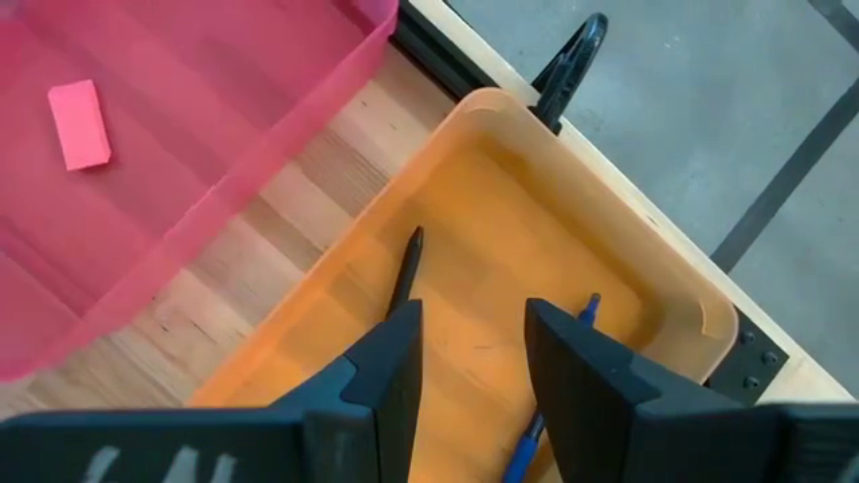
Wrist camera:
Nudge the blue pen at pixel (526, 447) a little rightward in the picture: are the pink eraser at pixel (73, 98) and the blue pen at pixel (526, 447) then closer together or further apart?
further apart
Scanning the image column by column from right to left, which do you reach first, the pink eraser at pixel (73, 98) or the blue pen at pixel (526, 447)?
the blue pen
